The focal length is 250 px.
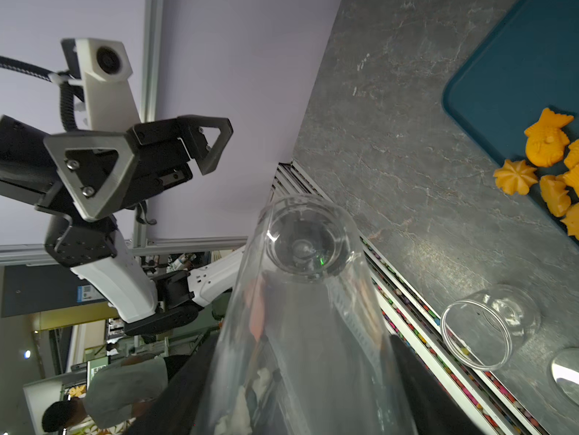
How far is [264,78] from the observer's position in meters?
0.620

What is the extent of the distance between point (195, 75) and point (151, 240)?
1.542ft

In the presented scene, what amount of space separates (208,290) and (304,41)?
22.90 inches

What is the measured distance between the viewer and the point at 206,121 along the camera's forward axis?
260 millimetres

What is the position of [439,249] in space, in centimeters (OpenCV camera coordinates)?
(24.1, 4.8, 38.7)

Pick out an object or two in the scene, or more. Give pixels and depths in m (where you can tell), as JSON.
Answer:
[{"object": "small blue label", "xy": [86, 293]}, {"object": "dark panel", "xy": [34, 291], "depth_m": 0.722}]

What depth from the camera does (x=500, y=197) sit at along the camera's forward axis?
319 mm

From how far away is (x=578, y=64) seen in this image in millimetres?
254

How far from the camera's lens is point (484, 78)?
33.0cm

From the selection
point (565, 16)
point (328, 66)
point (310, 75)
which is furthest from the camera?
point (310, 75)

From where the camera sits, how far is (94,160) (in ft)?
0.646

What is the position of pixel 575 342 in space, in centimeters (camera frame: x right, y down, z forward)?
(32.0, 13.0, 26.4)

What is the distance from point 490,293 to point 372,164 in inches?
11.08

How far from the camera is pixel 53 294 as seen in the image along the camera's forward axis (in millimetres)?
743

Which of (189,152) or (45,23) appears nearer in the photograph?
(189,152)

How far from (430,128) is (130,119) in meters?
0.421

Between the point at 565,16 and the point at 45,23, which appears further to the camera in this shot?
the point at 45,23

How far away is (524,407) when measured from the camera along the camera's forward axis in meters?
0.313
